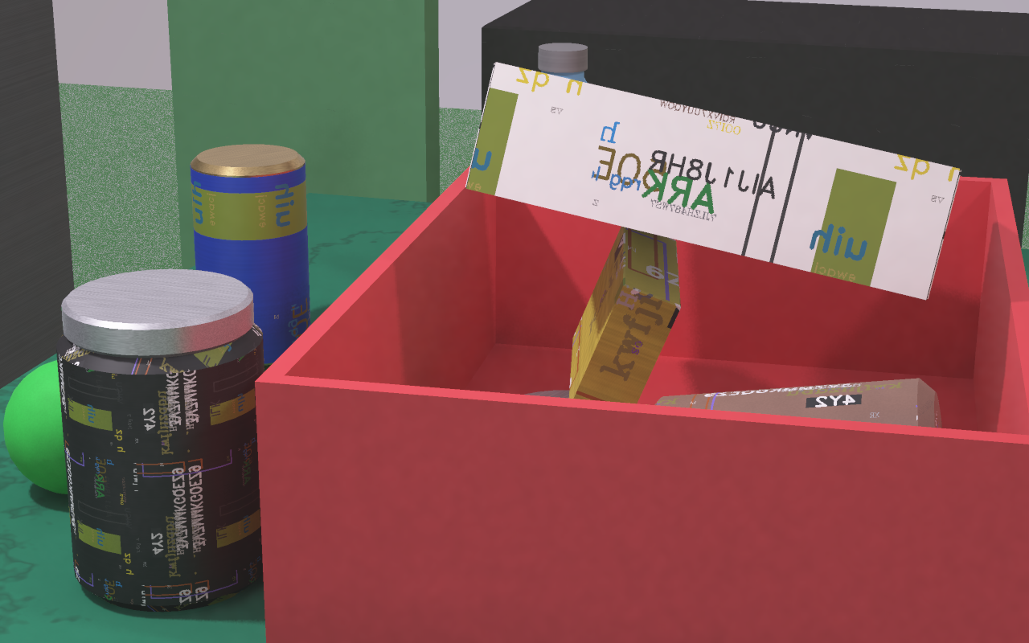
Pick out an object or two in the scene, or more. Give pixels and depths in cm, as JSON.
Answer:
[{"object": "box", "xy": [626, 319], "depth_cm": 84.4}]

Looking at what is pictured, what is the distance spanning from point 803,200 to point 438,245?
0.219 meters

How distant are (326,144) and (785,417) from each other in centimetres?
235.3

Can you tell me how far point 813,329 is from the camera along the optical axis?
3.447 ft

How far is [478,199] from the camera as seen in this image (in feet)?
3.349

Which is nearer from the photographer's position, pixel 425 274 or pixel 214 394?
pixel 214 394

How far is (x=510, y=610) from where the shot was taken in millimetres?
705

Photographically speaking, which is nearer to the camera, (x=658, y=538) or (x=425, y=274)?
(x=658, y=538)

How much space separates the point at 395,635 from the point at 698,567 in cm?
12.7

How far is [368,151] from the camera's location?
9.651 feet

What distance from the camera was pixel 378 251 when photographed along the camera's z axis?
129.3cm

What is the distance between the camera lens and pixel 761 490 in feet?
2.189

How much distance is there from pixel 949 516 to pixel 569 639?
0.507 ft

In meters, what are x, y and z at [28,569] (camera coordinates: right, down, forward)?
(-0.218, 0.111, 0.809)

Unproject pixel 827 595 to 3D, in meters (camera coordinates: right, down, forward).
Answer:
(0.117, 0.102, 0.675)

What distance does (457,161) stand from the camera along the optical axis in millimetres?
4989

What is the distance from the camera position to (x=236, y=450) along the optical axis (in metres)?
0.760

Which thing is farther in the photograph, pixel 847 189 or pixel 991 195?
pixel 991 195
